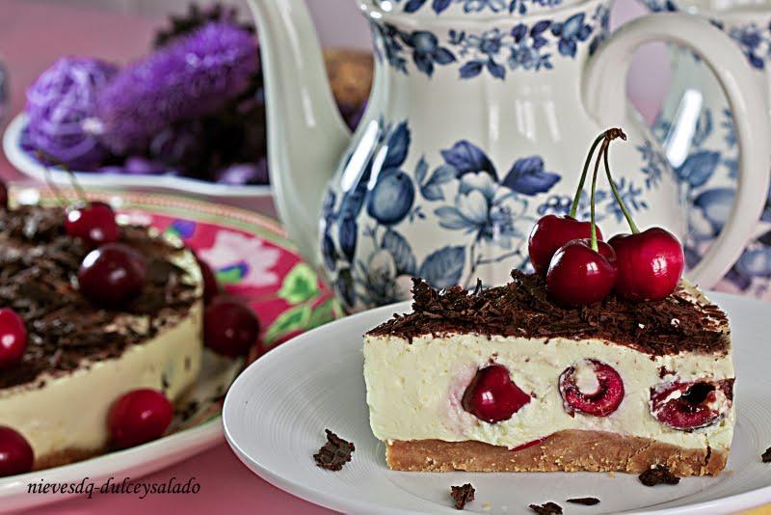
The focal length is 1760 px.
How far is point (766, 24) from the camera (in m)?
0.58
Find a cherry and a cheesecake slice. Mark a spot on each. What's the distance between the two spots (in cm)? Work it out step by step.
Cherry: at (691, 403), depth ≈ 47.4 cm
Cheesecake slice: at (551, 381), depth ≈ 47.7 cm
Offset in the image plane ≈ 3.8 cm
Depth offset = 47.7 - 47.4 = 0.3 cm
Distance = √(offset in the image plane² + depth offset²) = √(3.8² + 0.3²) = 3.8 cm
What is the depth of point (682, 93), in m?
0.62
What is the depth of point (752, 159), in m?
0.53
